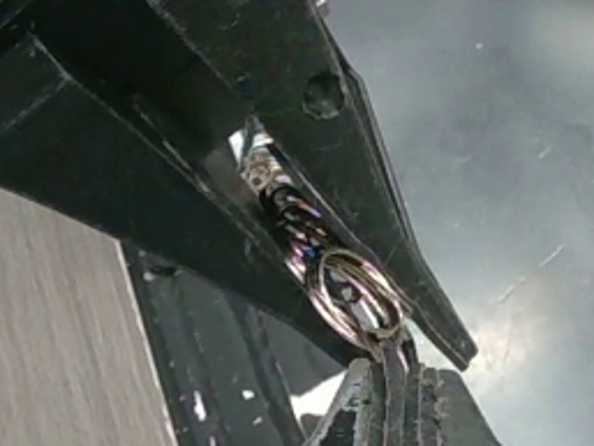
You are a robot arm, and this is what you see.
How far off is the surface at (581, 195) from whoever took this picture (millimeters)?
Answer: ~576 mm
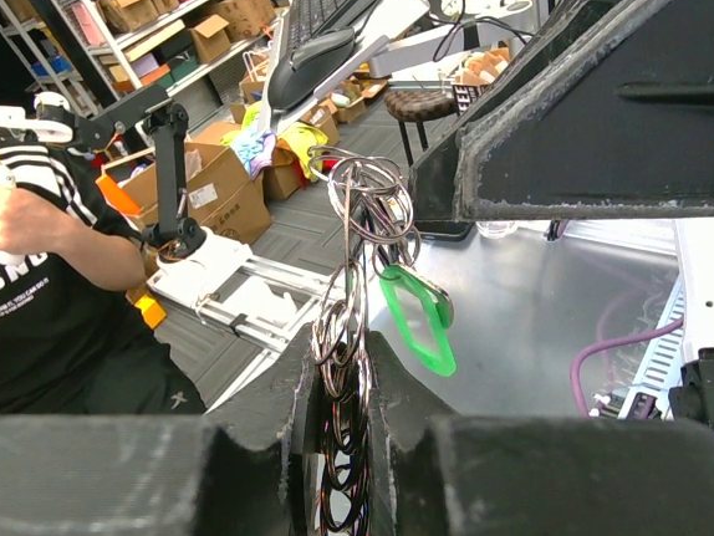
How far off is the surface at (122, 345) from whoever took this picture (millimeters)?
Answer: ~875 mm
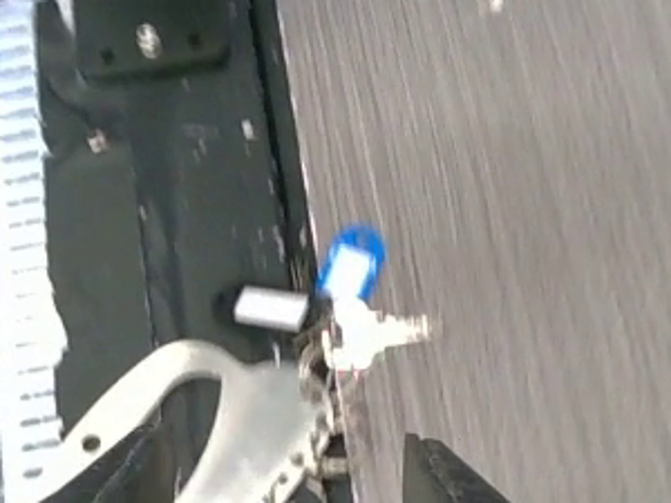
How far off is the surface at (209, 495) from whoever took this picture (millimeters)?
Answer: ~334 mm
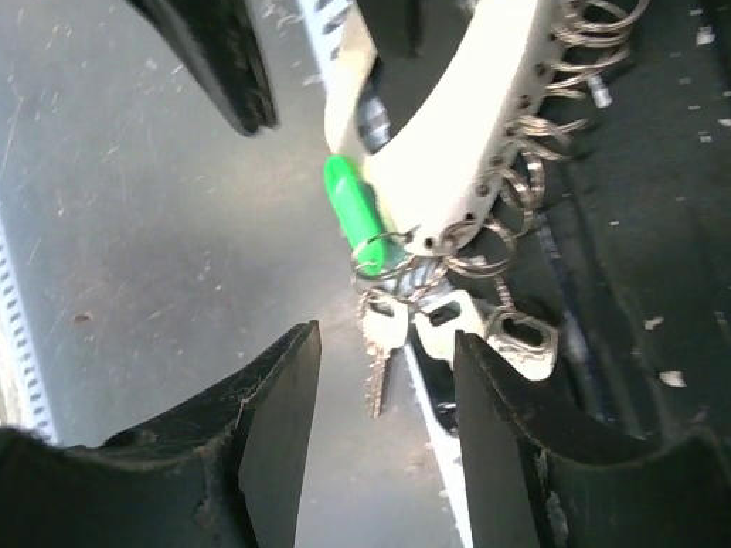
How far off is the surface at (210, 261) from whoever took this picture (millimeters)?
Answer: ~280 mm
